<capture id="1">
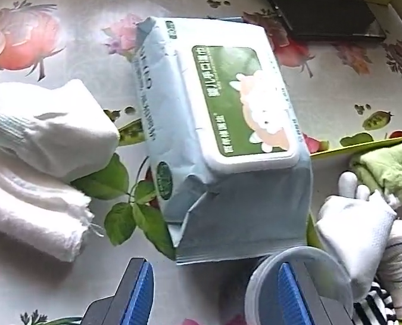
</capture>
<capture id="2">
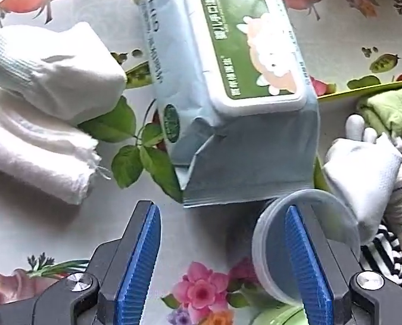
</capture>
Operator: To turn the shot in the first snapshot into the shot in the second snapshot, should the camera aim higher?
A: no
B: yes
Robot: A: no
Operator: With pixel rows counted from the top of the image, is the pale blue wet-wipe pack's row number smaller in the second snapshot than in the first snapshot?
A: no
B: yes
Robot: B: yes
